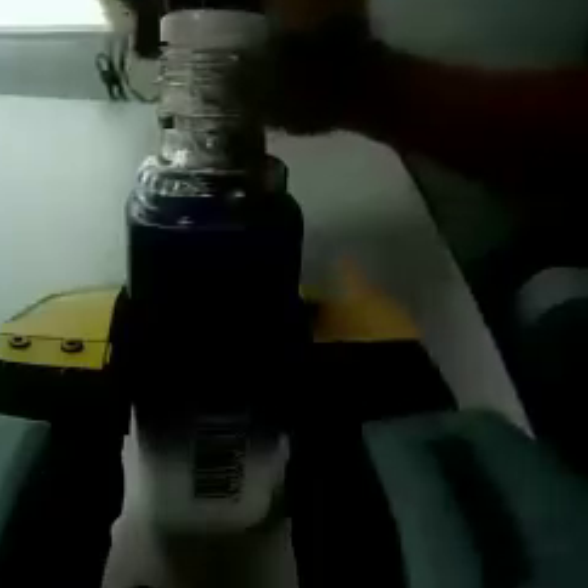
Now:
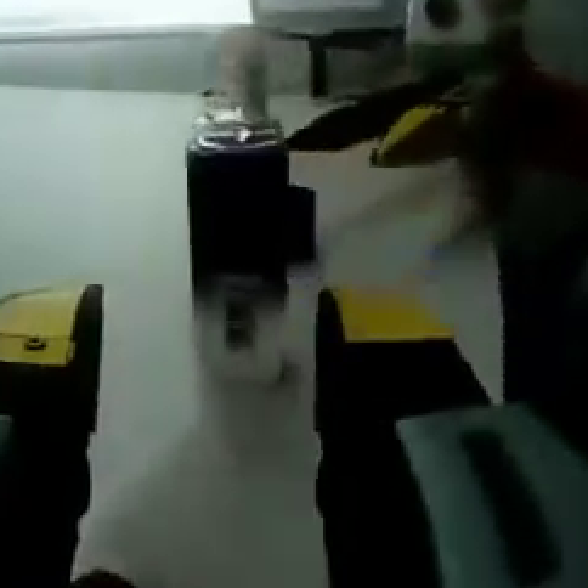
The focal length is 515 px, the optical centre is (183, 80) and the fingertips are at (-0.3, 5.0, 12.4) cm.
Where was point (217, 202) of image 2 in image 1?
[171, 297]
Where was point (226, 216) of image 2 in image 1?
[190, 322]
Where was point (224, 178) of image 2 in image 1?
[180, 257]
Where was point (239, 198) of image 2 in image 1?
[205, 293]
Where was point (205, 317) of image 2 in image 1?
[159, 462]
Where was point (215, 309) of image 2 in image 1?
[171, 450]
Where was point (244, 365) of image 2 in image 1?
[220, 512]
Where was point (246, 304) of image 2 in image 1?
[228, 449]
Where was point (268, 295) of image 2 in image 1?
[257, 434]
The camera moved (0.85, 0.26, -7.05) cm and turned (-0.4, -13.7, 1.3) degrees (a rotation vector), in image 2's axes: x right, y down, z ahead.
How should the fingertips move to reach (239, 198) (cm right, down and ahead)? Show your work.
In image 1: (205, 293)
Lens distortion: significant, but it mostly cancels in the depth
With the camera's turn undone = (205, 293) rotated by (0.4, 13.7, -1.3) degrees = (337, 295)
Disparity in x = 337 - 239 = 98 px
Pixels from centre = 337 - 183 = 154 px
Depth = (focal length * move right - pixels from centre * move ahead) / disparity = (515 * 0.85 - 154 * (-7.05)) / 98 = (437.75 - (-1085.7)) / 98 = 1523.45 / 98 = 15.5 cm
Right of the camera = (x - centre x) * depth / focal length = (239 - 183) * 15.5 / 515 = 1.7 cm
Down from the camera = (y - centre y) * depth / focal length = (198 - 80) * 15.5 / 515 = 3.6 cm
Offset = (right, down, depth) - fingertips = (1.7, 3.6, 15.5) - (-0.3, 5.0, 12.4) = (2.0, -1.4, 3.1) cm
Between the fingers? no
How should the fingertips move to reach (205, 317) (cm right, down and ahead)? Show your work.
In image 1: (159, 462)
Lens distortion: too large to triangulate
Estimated depth ≈ 15.5 cm
Right of the camera ≈ 0.7 cm
Down from the camera ≈ 7.7 cm
Offset = (right, down, depth) - fingertips = (0.7, 7.7, 15.5) - (-0.3, 5.0, 12.4) = (1.0, 2.7, 3.1) cm
Between the fingers? no
